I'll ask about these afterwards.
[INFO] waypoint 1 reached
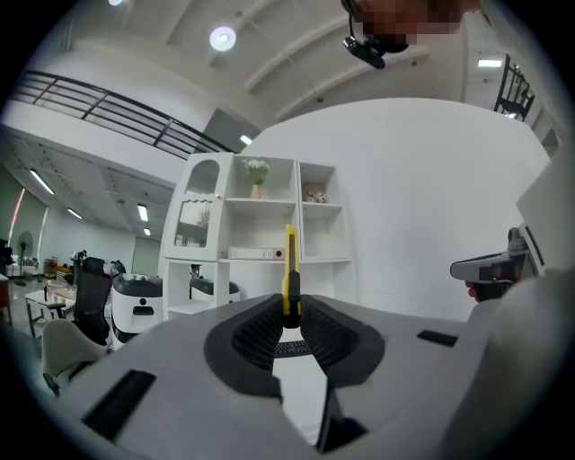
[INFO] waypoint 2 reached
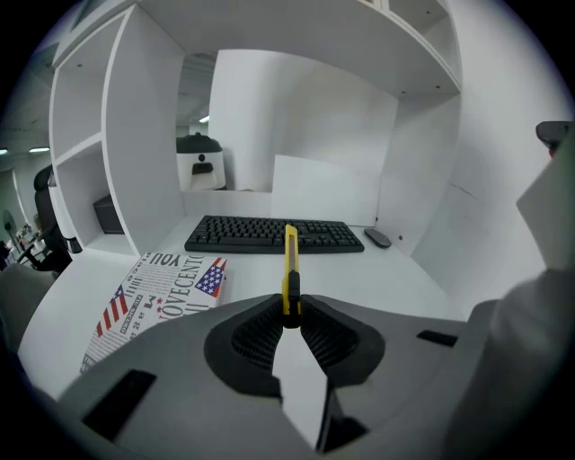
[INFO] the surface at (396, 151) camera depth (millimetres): 361
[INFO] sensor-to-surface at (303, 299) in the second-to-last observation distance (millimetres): 99
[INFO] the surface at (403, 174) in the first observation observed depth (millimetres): 748
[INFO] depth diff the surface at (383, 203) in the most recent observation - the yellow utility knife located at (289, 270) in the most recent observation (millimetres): 326
